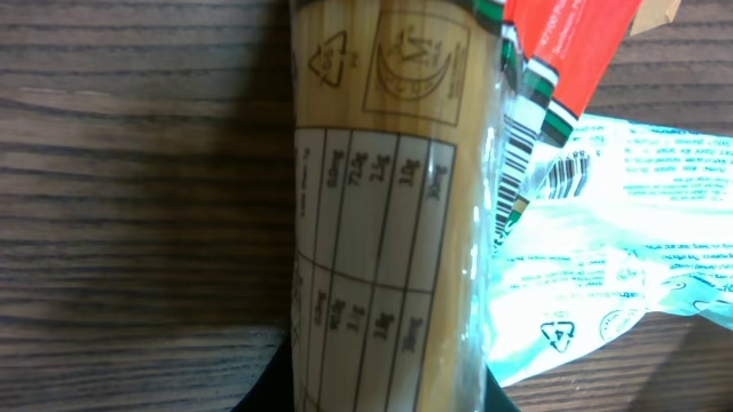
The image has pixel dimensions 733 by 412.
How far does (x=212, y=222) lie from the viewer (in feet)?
0.328

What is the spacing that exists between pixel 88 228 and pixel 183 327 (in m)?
0.036

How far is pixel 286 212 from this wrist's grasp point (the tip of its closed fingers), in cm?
4.0

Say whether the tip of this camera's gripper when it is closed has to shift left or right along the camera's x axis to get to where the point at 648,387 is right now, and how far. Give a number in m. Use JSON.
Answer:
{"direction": "right", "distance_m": 0.109}

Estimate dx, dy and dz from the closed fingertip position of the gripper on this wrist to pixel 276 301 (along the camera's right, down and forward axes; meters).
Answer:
(-0.025, -0.007, 0.011)

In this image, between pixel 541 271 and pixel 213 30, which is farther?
pixel 541 271

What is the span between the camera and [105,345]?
9.9cm

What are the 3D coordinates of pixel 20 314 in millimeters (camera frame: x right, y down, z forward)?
(-89, 27, 94)

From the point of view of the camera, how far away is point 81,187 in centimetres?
9.3

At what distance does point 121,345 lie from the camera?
0.328 feet

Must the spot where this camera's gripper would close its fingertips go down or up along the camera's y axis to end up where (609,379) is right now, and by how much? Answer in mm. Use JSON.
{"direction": "down", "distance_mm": 30}

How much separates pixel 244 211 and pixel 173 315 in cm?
3.5

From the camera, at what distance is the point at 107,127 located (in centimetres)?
9.3

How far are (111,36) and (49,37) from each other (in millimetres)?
13

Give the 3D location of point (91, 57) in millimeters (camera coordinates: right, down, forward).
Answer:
(-68, -37, 90)

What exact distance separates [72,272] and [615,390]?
0.599ft

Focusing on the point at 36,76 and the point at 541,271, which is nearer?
the point at 36,76

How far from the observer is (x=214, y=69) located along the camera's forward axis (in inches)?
3.77

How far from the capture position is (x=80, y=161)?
0.092m

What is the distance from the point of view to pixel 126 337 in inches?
3.93

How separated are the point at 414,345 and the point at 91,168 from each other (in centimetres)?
9.1

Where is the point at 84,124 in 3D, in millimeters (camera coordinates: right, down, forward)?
(-71, -21, 91)

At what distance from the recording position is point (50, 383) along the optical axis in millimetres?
98

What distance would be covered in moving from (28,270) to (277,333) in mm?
65
